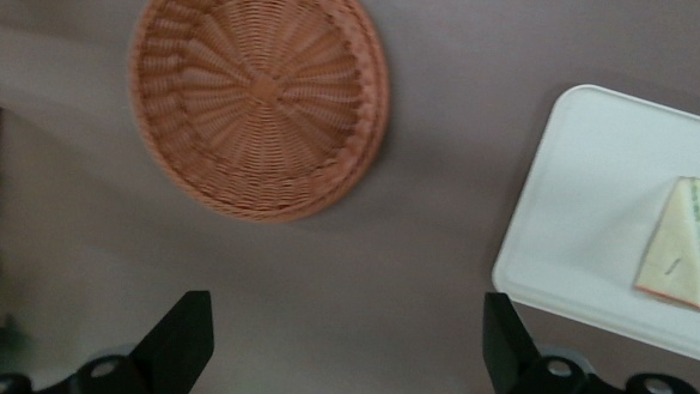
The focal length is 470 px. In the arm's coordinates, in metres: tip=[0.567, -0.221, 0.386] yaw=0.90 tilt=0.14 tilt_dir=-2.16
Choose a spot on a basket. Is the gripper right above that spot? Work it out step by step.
Basket: pixel (259, 74)
Going straight down, the gripper lands at: (419, 137)
Gap right in the picture: about -0.183 m
Gap up in the picture: about 0.073 m
Picture right, in the arm's axes = (cos(yaw), sin(yaw)) = (cos(0.90), sin(0.90)) = (0.622, 0.783)
Picture up, in the arm's axes = (-sin(yaw), cos(yaw)) = (-0.783, 0.622)
Move = gap right * picture right + gap up * picture up = -0.183 * (0.622, 0.783) + 0.073 * (-0.783, 0.622) = (-0.171, -0.098) m
New position = tip + move = (0.567, -0.221) + (-0.171, -0.098) = (0.396, -0.319) m
Distance to move = sqrt((-0.171)^2 + (-0.098)^2) = 0.197 m
Lined up (within 0.02 m)? 0.197 >= 0.02, so no
